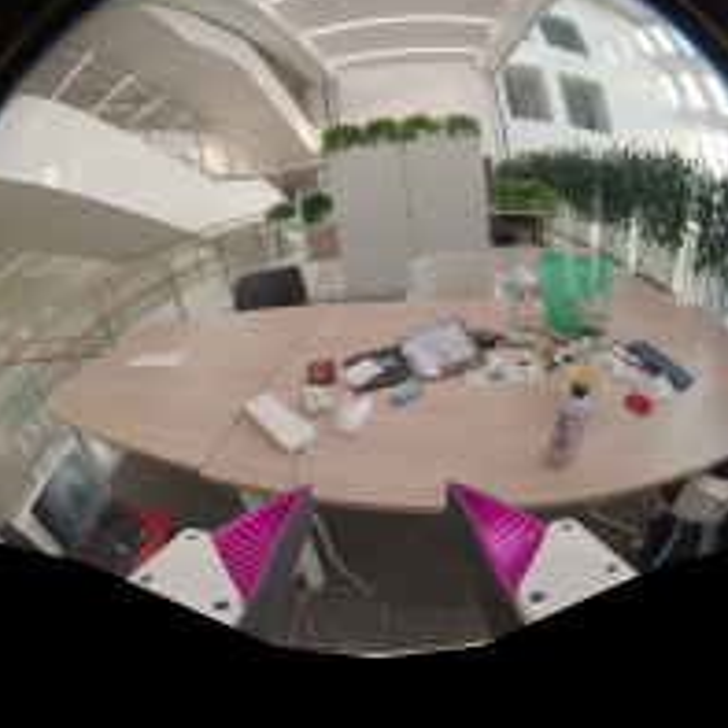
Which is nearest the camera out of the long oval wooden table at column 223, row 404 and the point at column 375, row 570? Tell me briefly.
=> The long oval wooden table at column 223, row 404.
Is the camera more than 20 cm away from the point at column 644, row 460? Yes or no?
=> Yes.
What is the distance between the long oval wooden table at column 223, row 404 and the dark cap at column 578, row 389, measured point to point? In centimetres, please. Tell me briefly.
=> It comes to 87.7 cm.
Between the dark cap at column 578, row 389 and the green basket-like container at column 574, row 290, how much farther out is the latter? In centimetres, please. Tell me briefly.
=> Something like 42.2 cm.
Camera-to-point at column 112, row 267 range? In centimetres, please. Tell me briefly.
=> Around 256.0 cm.
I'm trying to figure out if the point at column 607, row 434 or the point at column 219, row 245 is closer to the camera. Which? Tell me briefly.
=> The point at column 607, row 434 is nearer.
